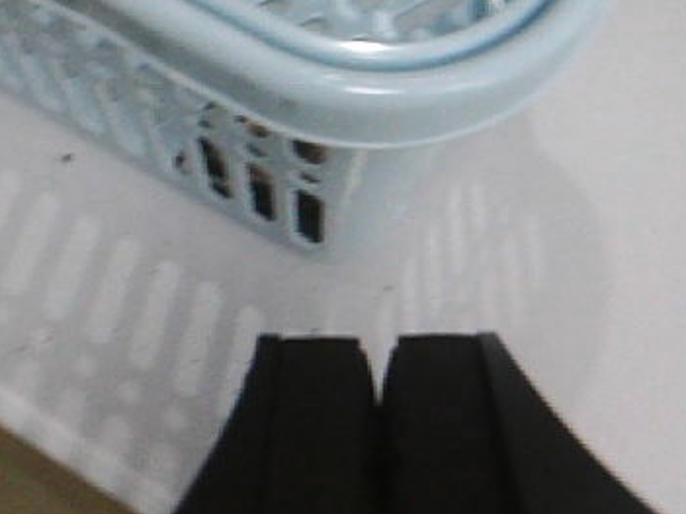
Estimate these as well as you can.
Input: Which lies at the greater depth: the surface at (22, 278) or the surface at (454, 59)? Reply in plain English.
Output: From the camera's viewpoint, the farther of the surface at (22, 278) and the surface at (454, 59) is the surface at (22, 278).
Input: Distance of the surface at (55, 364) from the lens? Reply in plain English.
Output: The image puts the surface at (55, 364) at a depth of 366 mm.
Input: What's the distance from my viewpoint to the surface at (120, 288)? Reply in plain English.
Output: The distance from the camera to the surface at (120, 288) is 378 mm.
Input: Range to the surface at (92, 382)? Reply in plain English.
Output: The distance from the camera to the surface at (92, 382) is 365 mm.
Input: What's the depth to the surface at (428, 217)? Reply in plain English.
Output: Along the camera's viewing axis, the surface at (428, 217) is 397 mm out.
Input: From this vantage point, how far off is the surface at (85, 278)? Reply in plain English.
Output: The estimated depth of the surface at (85, 278) from the camera is 379 mm.
